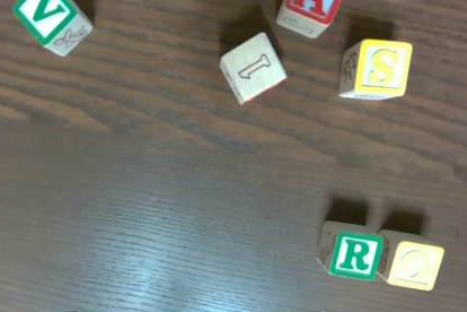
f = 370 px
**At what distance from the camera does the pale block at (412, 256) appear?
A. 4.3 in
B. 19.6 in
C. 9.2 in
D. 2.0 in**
C

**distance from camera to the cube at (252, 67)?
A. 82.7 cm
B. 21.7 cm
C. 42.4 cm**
B

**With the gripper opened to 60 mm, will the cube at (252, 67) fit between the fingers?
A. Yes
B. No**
A

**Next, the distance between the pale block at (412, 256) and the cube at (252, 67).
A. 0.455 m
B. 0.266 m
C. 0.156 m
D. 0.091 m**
C

